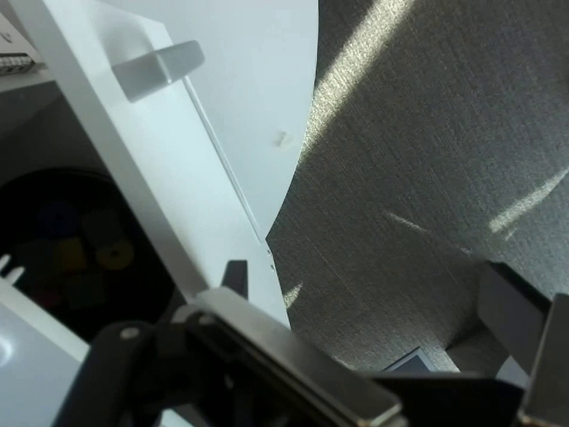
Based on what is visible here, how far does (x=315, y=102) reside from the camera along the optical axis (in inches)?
48.22

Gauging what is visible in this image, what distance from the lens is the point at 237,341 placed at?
3.88 inches

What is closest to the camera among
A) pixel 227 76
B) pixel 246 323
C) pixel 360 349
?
pixel 246 323

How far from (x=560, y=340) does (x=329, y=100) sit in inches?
46.36

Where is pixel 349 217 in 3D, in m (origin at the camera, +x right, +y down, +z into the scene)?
(0.204, 0.012, 1.366)

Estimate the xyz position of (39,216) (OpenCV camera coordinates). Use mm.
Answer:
(-212, 2, 377)

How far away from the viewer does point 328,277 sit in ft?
4.700

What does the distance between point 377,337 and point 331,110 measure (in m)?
0.816

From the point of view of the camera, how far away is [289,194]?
4.319ft

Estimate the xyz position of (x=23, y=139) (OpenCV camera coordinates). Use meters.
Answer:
(-0.221, -0.063, 0.369)

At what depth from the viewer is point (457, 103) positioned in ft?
4.192

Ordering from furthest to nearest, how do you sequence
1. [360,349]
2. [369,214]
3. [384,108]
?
[360,349], [369,214], [384,108]

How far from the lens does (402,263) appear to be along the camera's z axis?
1.452 m

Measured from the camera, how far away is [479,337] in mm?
1586

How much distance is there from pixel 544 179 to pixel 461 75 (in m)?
0.471

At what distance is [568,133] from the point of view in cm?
136.5

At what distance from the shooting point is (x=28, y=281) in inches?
15.06

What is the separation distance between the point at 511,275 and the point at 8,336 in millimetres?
171

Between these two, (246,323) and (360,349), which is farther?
(360,349)

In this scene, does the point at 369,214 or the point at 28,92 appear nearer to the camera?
the point at 28,92

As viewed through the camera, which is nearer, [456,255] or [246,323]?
[246,323]

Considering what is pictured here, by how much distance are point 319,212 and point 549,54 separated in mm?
803

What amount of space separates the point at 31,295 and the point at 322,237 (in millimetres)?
1049
